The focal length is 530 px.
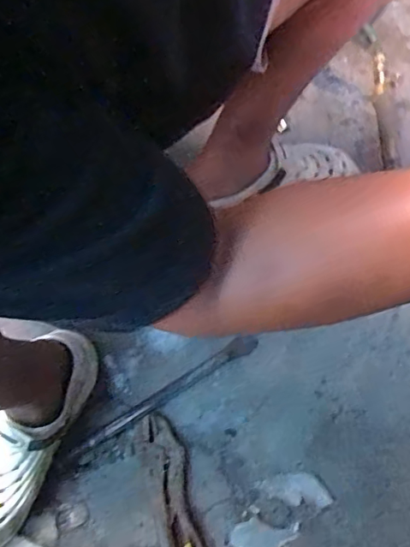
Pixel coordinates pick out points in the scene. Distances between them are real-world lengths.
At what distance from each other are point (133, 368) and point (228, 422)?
149 millimetres

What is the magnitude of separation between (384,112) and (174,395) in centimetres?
59.9

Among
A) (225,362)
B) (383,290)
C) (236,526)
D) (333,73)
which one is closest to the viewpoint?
(383,290)

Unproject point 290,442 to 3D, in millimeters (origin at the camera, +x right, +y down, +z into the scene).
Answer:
(112, 221, 688)

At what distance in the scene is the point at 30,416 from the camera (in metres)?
0.635

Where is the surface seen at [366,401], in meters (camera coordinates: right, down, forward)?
(0.215, 0.171, 0.704)

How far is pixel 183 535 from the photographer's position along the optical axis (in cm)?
63.2

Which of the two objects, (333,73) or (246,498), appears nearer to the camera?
(246,498)

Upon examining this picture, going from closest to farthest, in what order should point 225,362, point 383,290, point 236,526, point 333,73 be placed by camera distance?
point 383,290 < point 236,526 < point 225,362 < point 333,73

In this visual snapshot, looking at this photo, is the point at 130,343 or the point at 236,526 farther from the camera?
the point at 130,343

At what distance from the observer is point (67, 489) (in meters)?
0.650

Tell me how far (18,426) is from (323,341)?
1.357 feet

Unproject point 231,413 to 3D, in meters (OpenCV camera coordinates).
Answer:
(0.036, 0.188, 0.703)

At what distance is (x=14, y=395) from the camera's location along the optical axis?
0.633 meters

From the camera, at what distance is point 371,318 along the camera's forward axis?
29.63 inches

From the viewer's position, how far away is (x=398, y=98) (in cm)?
94.7

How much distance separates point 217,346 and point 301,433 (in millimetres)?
160

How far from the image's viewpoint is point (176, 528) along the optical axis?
0.635 metres

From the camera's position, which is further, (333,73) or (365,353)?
(333,73)

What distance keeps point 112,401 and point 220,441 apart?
6.01 inches

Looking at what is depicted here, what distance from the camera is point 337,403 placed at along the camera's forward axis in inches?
27.77

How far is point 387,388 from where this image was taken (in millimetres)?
711

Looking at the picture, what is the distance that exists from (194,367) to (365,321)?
0.249 metres
